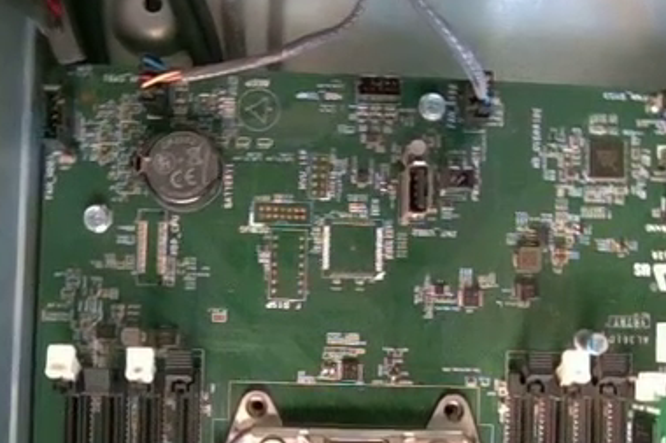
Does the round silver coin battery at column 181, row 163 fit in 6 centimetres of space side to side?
yep
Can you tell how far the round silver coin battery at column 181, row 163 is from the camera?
19.2 centimetres
